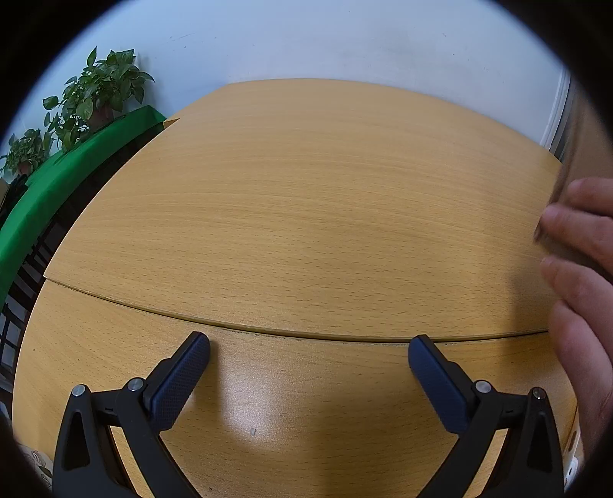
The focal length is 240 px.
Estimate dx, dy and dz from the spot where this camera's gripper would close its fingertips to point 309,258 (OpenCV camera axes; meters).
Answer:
(0.001, -0.038, 0.011)

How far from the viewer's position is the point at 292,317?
0.392ft

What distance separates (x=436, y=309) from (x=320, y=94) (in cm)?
48.0

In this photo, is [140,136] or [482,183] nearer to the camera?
[482,183]

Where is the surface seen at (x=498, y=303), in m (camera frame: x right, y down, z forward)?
(0.128, 0.026, 0.118)

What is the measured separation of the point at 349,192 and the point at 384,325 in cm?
11.0

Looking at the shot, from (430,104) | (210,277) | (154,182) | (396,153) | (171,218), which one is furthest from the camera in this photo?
(430,104)

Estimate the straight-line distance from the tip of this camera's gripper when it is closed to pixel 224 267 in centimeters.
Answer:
6.1

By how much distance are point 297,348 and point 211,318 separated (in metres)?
0.049

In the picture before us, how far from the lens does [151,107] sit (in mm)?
592

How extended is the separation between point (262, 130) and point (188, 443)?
1.040 ft

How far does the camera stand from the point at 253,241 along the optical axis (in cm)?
15.0

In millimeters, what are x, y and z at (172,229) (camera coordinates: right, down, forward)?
(-104, -27, 159)

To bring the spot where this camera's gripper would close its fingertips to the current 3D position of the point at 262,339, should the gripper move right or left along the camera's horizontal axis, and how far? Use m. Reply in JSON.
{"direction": "left", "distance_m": 0.022}

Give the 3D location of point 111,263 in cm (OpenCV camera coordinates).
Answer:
(-15.8, -0.1, 14.0)

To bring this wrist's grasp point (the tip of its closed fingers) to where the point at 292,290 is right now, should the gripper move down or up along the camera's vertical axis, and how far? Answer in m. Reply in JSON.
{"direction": "up", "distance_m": 0.021}

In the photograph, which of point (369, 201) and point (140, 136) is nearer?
point (369, 201)

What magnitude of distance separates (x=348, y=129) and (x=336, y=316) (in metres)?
0.252

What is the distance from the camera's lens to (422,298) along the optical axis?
0.124m

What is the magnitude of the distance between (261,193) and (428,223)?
5.24 inches

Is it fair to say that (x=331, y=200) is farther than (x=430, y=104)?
No

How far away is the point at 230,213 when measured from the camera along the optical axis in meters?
0.167

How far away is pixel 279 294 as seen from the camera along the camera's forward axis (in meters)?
0.128

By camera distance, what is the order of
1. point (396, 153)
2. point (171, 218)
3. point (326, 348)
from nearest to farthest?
1. point (326, 348)
2. point (171, 218)
3. point (396, 153)

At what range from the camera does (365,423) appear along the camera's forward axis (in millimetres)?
86

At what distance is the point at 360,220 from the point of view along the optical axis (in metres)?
0.161

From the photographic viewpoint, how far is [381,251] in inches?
5.71
